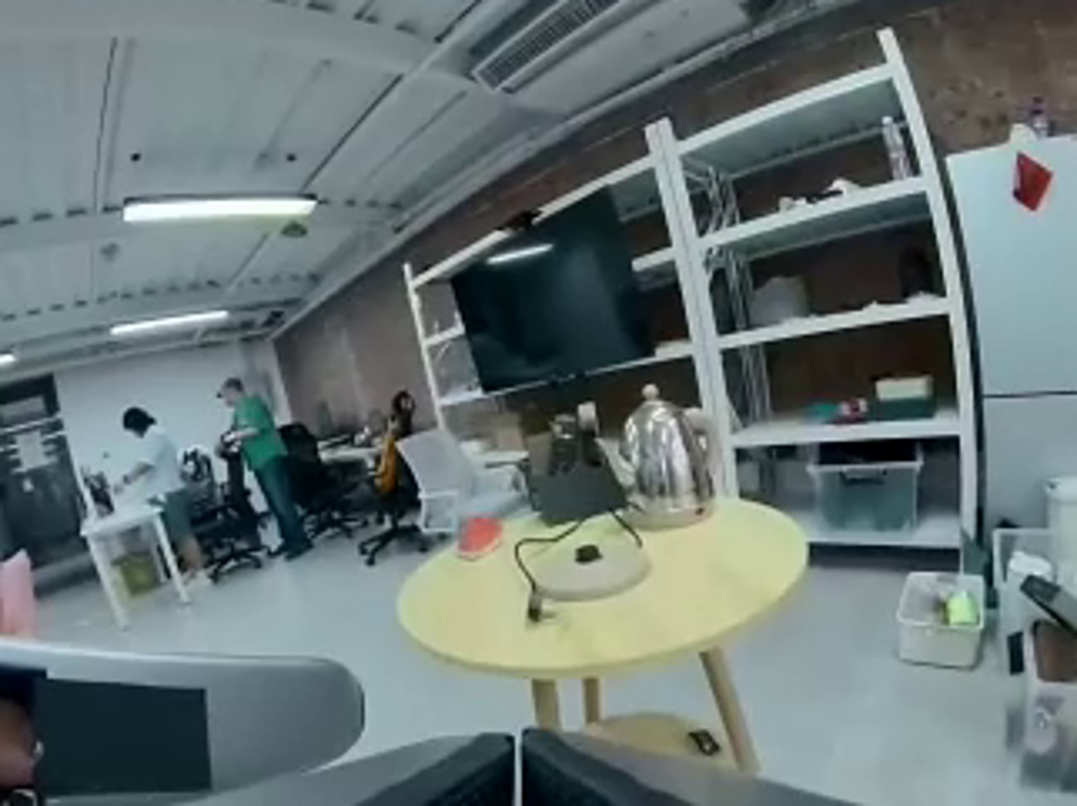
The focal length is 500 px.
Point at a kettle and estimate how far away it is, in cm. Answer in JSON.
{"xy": [667, 459], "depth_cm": 77.7}
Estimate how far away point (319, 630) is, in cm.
249.8
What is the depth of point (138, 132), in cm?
205.3
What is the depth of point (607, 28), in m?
1.923
